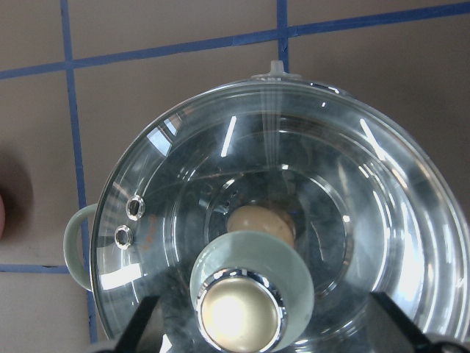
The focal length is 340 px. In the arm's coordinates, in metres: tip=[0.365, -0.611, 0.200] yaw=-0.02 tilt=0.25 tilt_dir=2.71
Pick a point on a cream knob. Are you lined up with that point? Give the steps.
Cream knob: pixel (239, 315)
Where the gripper would land: (262, 302)
Gap right in the picture ≈ -0.009 m
Gap up in the picture ≈ -0.004 m
Picture right, in the arm's axes = (cos(yaw), sin(yaw)) = (cos(-0.02), sin(-0.02)) = (1.000, -0.020)
Picture up, in the arm's axes = (-sin(yaw), cos(yaw)) = (0.020, 1.000)
Move = gap right · picture right + gap up · picture up = -0.009 · (1.000, -0.020) + (-0.004) · (0.020, 1.000) = (-0.009, -0.004) m
New position = tip + move = (0.365, -0.611) + (-0.009, -0.004) = (0.356, -0.615) m
Distance to move = √((-0.009)² + (-0.004)²) = 0.010 m
Lined up (within 0.02 m)? 0.010 < 0.02, so yes
